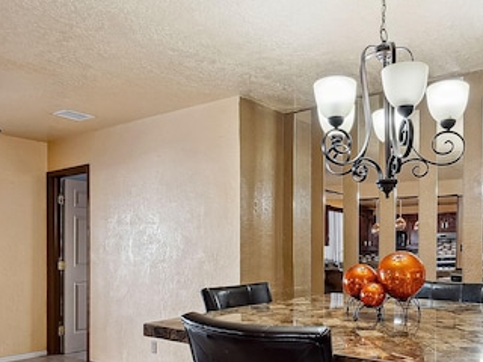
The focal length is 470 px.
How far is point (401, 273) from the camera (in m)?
1.844
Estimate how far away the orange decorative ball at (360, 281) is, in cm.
192.6
